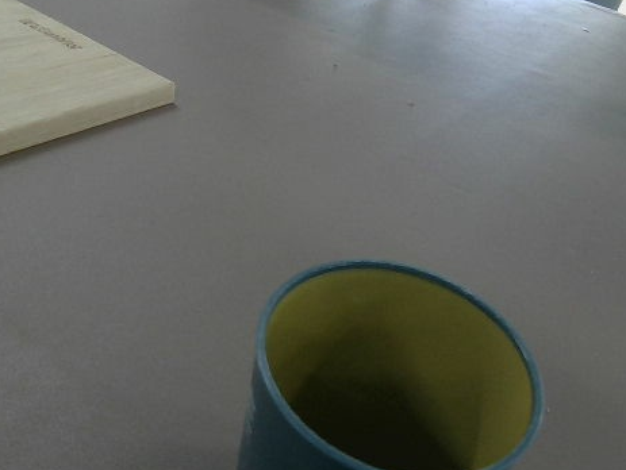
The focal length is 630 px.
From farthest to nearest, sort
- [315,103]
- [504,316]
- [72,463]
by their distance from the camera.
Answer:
1. [315,103]
2. [504,316]
3. [72,463]

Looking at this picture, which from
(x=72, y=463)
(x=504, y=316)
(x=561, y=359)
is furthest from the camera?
(x=504, y=316)

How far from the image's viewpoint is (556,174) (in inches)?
20.29

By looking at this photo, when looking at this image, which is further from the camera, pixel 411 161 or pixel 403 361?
pixel 411 161

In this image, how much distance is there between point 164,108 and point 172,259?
7.22 inches

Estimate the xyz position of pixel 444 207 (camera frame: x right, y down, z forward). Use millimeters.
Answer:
(92, -19, 438)

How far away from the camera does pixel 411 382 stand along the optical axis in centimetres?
22.3

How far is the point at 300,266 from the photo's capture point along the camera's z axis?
35.5cm

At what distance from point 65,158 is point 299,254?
0.537 ft

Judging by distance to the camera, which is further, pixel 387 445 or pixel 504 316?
pixel 504 316

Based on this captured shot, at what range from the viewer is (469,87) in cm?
65.2

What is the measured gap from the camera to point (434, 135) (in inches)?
21.11

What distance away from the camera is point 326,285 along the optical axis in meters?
0.202

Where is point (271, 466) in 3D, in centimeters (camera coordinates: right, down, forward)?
(-1.1, 6.0, 16.4)

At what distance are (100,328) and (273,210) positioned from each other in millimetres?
141

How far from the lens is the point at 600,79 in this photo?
0.767m

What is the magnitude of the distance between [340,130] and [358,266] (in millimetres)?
319

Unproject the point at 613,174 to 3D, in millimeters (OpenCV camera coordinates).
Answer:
(260, -52, 537)

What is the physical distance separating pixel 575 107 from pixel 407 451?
0.541 m

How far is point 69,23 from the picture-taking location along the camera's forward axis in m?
0.584

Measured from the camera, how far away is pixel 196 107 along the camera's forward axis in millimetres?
494

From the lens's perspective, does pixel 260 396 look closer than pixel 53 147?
Yes

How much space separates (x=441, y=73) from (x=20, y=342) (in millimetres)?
525
